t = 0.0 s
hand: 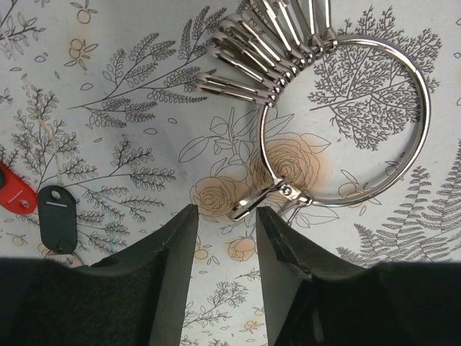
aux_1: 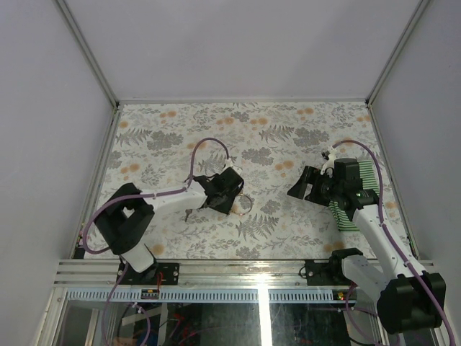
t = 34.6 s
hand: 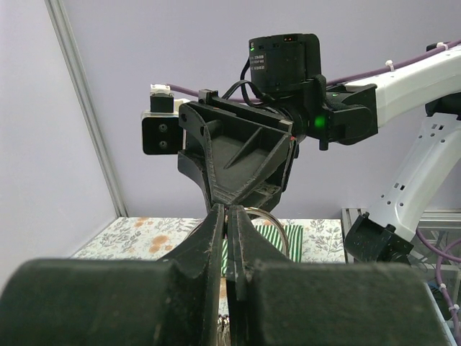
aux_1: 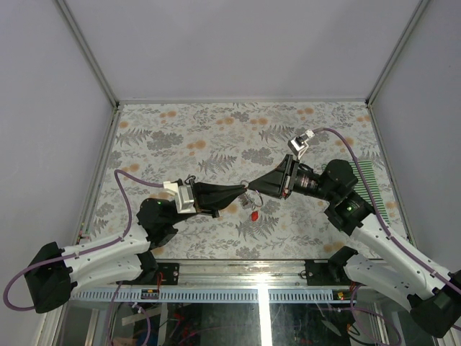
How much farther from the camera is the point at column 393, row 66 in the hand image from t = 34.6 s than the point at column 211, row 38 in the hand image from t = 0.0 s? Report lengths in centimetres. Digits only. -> 22
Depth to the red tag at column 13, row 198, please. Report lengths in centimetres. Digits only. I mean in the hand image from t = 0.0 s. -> 16
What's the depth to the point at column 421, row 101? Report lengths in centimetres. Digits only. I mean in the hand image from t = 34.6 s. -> 35
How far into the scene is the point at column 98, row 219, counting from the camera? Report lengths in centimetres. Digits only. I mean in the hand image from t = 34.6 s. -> 90
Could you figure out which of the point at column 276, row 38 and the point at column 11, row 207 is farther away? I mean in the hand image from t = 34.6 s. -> point at column 11, row 207
